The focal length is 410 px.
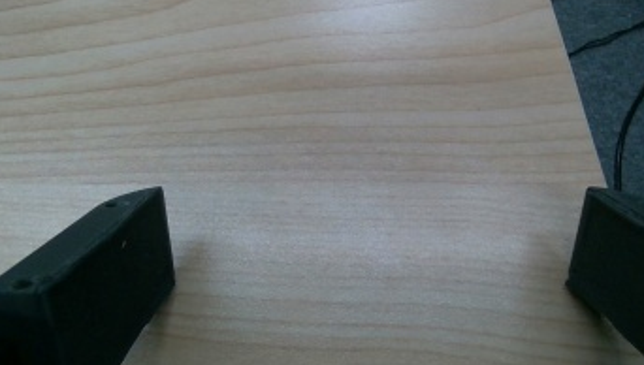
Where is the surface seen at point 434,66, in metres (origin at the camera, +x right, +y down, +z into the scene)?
(0.034, -0.035, 0.123)

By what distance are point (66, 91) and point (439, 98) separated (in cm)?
11.1

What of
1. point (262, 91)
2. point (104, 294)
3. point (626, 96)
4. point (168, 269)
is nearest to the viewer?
point (104, 294)

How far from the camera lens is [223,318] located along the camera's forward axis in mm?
94

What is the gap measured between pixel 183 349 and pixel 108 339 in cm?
2.9

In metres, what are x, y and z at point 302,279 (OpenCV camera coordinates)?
(-0.005, 0.023, 0.098)

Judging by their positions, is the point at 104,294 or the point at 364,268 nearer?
the point at 104,294

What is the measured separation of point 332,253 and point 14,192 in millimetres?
85

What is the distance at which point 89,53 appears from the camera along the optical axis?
130mm

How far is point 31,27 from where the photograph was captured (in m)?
0.14

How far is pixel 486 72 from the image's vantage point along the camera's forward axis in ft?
0.40

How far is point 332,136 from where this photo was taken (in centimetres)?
11.4

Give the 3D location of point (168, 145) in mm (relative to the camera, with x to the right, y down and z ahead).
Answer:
(-42, -10, 114)

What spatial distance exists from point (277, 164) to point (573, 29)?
119.8cm

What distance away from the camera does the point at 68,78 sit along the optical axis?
126 millimetres

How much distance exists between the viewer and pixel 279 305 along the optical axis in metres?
0.10

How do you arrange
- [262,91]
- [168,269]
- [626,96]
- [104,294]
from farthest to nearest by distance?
[626,96]
[262,91]
[168,269]
[104,294]

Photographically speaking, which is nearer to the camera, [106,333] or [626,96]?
[106,333]

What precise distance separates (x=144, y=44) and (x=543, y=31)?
128 millimetres

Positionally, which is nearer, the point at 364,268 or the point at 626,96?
the point at 364,268

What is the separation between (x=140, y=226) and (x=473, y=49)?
4.22 inches

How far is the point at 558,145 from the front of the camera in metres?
0.11

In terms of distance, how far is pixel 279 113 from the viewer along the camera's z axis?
118mm
